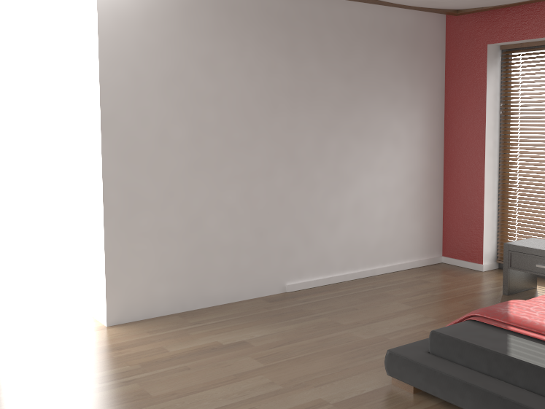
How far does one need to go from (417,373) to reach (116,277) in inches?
88.6

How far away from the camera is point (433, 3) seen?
196 inches

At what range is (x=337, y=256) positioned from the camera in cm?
565

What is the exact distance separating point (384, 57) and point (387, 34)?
0.70 feet

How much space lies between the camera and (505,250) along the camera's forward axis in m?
5.13

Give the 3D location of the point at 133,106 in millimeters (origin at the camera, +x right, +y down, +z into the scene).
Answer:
(-957, -674, 4491)

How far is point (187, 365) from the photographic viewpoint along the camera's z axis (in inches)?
150

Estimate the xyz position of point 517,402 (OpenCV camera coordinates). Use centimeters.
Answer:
(106, 86, 278)

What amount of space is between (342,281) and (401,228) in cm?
84

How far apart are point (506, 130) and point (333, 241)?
1963 millimetres

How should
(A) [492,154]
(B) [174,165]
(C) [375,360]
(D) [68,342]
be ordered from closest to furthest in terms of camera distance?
(C) [375,360]
(D) [68,342]
(B) [174,165]
(A) [492,154]

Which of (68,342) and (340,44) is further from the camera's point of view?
(340,44)

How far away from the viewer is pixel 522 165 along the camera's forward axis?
18.8 feet

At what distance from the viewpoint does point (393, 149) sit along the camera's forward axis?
5897 mm

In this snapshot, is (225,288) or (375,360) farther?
(225,288)

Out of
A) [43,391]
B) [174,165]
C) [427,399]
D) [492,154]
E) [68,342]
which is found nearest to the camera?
[427,399]

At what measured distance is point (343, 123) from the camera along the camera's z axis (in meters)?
5.54

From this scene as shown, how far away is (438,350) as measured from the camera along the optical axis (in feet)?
10.9

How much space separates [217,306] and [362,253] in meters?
1.52

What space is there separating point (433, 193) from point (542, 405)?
3.67 meters

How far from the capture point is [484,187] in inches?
232

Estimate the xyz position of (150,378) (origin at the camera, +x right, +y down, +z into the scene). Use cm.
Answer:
(-67, 95, 363)

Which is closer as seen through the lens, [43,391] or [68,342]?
[43,391]
